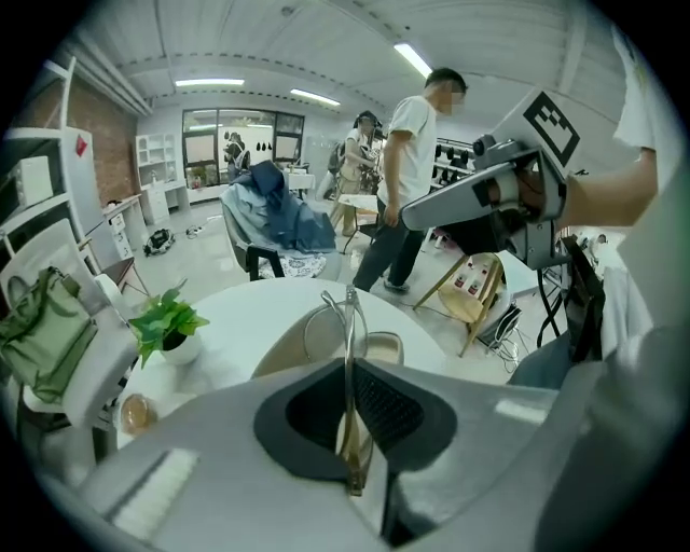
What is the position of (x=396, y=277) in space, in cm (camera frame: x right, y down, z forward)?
(43.3, 0.3, 138.3)

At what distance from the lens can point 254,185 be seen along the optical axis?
614 mm

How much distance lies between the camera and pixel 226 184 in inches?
129.16

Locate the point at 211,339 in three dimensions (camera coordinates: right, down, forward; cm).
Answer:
(-19.8, 9.1, 19.1)

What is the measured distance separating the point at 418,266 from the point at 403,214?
1887mm

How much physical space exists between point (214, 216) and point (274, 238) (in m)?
2.825

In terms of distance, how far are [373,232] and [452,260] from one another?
4.642 ft

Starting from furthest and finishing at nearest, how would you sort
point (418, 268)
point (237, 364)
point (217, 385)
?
point (418, 268) > point (237, 364) > point (217, 385)

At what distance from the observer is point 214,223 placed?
2.125 metres

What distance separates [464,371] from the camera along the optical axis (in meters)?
0.828

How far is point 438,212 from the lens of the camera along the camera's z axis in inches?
4.78

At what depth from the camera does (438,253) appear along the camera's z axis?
2231 mm

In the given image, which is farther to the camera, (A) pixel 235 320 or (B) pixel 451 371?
(B) pixel 451 371

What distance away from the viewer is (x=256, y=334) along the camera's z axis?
21.7 cm

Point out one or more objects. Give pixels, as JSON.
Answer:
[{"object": "open glasses case", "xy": [279, 350]}]

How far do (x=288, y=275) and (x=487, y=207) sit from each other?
25.96 inches

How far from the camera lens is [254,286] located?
0.293 meters

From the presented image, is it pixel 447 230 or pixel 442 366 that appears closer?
pixel 447 230
